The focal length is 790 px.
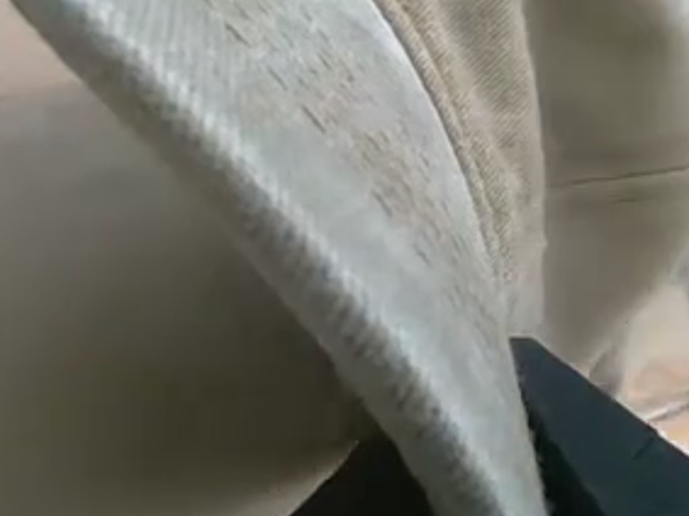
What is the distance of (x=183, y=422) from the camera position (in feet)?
0.575

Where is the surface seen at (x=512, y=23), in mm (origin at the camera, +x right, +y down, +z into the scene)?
(29, -40, 132)

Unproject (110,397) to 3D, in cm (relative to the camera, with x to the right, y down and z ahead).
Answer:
(-5.0, 3.0, 17.7)

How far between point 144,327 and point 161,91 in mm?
117

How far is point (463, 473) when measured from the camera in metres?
0.065

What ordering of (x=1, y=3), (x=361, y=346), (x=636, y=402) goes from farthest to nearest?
(x=636, y=402) > (x=1, y=3) > (x=361, y=346)

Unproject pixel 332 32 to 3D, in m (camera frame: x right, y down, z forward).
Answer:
(-0.001, -0.028, 0.097)

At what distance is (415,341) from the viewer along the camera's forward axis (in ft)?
0.230

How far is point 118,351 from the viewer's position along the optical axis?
177 millimetres

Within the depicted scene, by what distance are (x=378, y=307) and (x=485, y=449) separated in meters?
0.015

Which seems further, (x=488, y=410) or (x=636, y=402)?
(x=636, y=402)

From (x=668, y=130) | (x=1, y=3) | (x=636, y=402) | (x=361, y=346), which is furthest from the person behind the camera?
(x=636, y=402)

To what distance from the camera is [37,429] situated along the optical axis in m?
0.178

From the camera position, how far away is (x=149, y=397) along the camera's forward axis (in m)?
0.177

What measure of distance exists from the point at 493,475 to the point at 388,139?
0.040m

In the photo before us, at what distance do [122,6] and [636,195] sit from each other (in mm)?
120

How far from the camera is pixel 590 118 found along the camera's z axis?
0.512ft

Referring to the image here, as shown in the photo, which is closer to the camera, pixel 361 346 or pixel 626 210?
pixel 361 346

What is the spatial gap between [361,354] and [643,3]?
0.379ft

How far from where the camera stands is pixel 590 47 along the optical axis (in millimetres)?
153

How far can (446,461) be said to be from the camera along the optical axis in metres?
0.069

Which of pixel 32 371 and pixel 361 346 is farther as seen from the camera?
pixel 32 371
